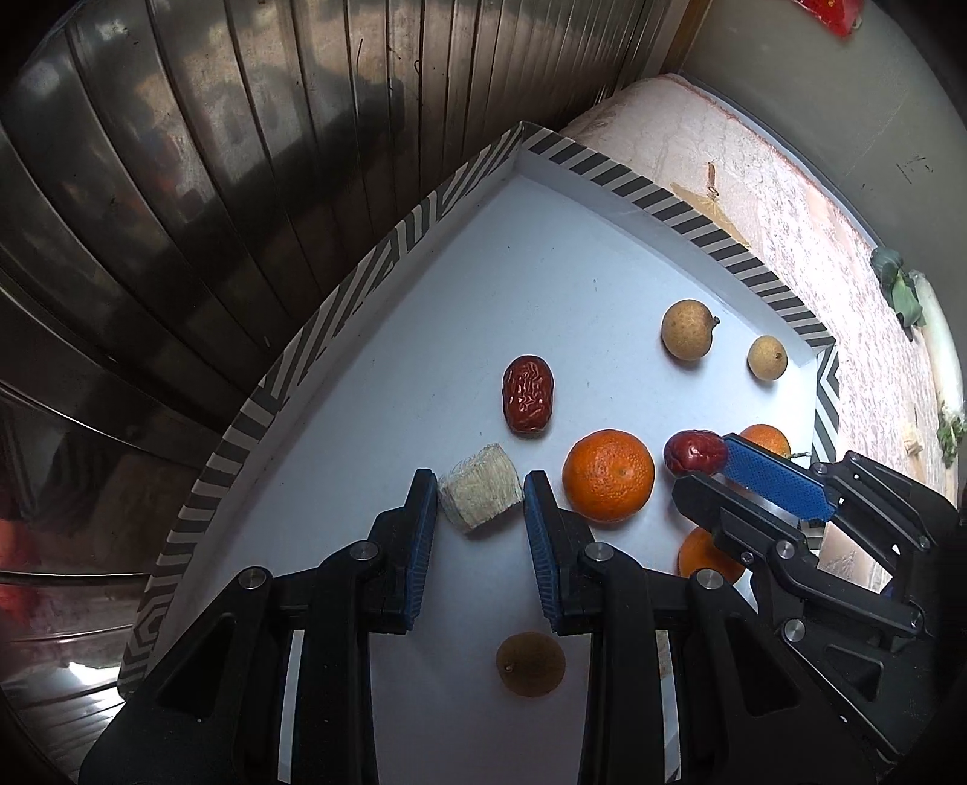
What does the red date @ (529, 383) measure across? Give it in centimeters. 1.8
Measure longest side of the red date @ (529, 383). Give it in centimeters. 2.9
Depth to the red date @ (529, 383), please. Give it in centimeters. 13.1
